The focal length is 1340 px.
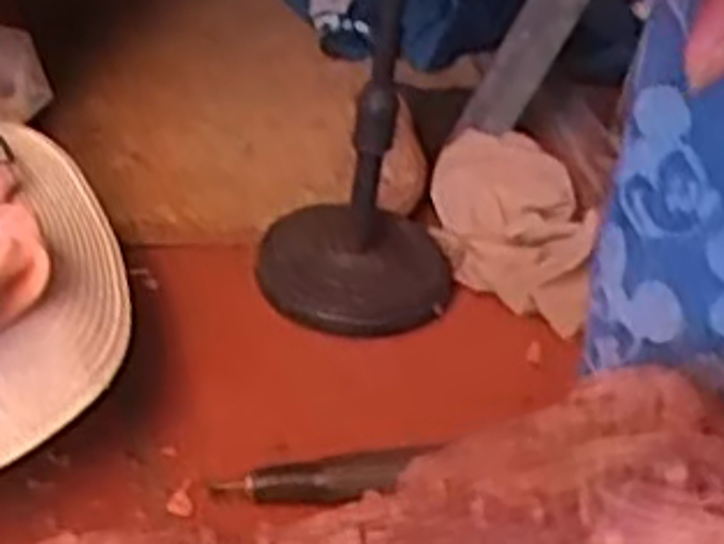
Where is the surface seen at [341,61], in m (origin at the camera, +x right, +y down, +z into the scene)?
(-0.016, -0.156, 1.002)

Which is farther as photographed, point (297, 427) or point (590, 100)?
point (590, 100)

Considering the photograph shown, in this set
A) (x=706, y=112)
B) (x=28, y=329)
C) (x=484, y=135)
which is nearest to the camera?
(x=706, y=112)

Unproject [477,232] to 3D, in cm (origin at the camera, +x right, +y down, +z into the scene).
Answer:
(6.7, -2.3, 79.8)

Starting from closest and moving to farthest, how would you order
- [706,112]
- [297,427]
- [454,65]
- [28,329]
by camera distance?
[706,112] → [28,329] → [297,427] → [454,65]

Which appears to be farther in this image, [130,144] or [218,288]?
[130,144]

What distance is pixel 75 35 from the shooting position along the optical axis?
1283 millimetres

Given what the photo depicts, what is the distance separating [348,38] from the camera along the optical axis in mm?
1020

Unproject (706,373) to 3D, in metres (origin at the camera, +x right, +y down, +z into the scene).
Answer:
(0.117, 0.035, 0.474)

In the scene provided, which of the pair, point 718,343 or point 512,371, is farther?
point 512,371

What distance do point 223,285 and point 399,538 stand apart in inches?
19.87

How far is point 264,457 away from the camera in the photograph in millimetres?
648

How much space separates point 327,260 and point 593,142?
0.23 m

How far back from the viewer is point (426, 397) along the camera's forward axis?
70.8 cm

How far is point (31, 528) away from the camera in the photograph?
58.4 cm

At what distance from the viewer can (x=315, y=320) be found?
0.72 meters

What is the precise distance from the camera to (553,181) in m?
0.82

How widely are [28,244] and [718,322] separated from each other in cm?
28.4

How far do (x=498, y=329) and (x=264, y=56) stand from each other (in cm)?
32.4

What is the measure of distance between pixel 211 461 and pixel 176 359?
7.6cm

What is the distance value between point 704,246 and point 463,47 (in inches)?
24.43

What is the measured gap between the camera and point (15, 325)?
560 millimetres

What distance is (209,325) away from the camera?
0.72 meters
